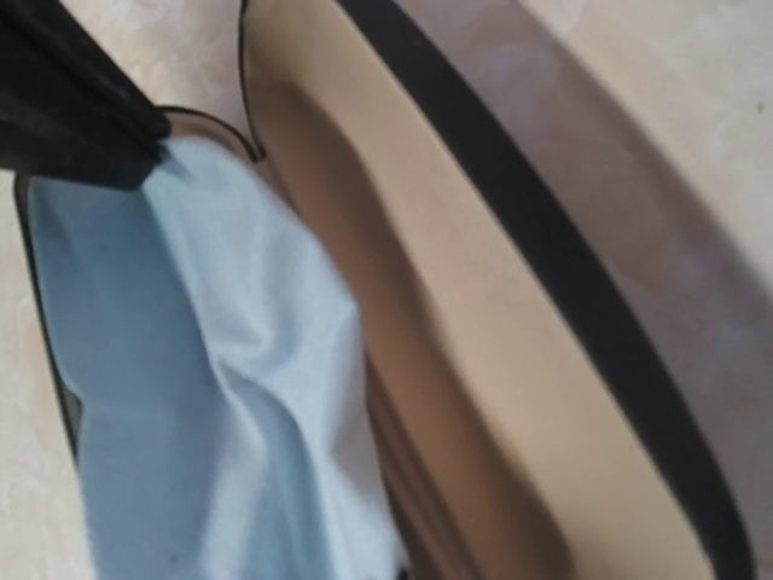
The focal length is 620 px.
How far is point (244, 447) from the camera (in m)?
0.114
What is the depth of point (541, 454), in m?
0.105
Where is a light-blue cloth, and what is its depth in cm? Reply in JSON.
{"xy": [202, 323], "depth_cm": 12.4}
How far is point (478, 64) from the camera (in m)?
0.143
